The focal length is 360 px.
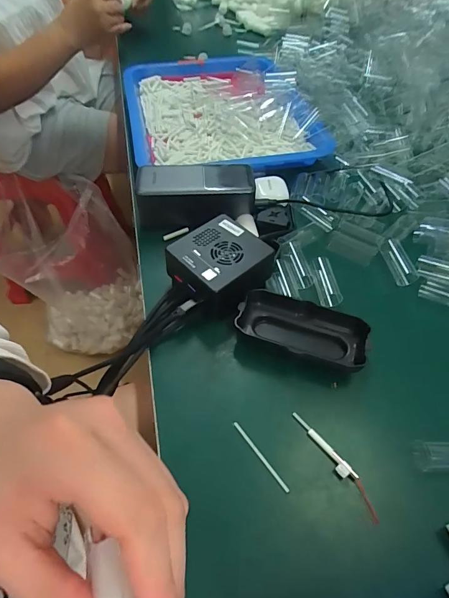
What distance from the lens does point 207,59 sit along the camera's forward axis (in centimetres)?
65.1

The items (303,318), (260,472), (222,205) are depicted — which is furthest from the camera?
(222,205)

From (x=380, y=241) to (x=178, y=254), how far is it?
0.223 m

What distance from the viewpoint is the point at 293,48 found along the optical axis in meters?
0.677

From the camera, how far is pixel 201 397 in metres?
0.301

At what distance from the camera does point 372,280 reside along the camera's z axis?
385 millimetres

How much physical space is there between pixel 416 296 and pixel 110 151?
82.9 centimetres

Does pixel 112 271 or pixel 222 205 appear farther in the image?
pixel 112 271

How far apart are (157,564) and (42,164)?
100.7 centimetres

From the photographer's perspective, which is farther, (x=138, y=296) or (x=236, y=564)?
(x=138, y=296)

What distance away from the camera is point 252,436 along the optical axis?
0.280m

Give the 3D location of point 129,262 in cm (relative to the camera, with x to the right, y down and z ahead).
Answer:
(-30.6, -11.7, 115.4)

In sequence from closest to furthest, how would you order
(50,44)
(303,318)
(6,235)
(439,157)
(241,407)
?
(241,407)
(303,318)
(439,157)
(50,44)
(6,235)

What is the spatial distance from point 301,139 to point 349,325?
1.002 feet

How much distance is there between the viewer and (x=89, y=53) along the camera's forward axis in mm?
862

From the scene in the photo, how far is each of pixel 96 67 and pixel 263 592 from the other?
110.7 centimetres

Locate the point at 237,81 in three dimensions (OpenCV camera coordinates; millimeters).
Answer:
(23, -384, 641)

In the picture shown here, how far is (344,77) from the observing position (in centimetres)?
63.5

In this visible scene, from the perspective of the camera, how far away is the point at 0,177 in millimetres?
901

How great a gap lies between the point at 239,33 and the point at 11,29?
443mm

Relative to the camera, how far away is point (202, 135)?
1.694 feet

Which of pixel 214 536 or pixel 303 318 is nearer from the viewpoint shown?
pixel 214 536

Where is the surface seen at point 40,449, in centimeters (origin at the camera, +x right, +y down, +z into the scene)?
(-6.3, 5.1, 12.1)
